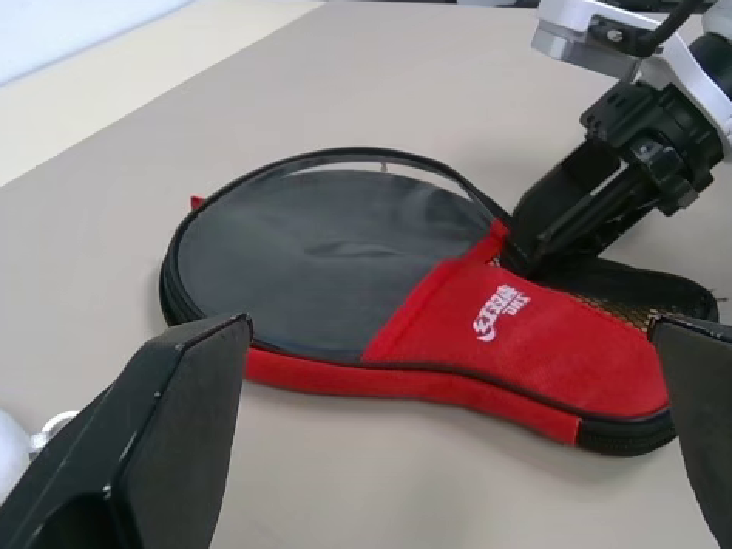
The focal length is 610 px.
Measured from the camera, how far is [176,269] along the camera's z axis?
12.18 inches

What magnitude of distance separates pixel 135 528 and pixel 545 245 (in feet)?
0.793

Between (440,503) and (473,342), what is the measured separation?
6.4cm

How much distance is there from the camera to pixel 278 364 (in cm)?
26.0

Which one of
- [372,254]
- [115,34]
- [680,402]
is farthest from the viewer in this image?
[115,34]

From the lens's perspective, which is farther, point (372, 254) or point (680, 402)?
point (372, 254)

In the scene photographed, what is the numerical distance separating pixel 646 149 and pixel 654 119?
1.3cm

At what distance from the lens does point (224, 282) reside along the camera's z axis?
0.991 ft

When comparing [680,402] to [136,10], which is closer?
[680,402]

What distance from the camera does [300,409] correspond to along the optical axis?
0.844ft

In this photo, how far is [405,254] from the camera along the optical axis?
0.307 m

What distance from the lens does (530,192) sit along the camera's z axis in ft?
0.967

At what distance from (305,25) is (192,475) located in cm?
74.9

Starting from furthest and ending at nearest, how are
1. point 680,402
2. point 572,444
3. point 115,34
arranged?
point 115,34 > point 572,444 > point 680,402

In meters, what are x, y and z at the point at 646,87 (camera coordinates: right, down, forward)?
(0.119, -0.080, 0.253)

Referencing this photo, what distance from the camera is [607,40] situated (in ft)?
0.857

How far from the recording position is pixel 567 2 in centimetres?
26.2

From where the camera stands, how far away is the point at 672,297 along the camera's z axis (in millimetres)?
261

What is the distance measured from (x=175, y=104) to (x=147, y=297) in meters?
0.292

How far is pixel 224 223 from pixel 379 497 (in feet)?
0.597

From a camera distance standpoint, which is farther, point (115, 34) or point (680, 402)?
point (115, 34)

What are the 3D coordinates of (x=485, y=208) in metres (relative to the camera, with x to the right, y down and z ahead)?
(0.065, -0.036, 0.328)

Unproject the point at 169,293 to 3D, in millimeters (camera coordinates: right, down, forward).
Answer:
(-95, 9, 301)
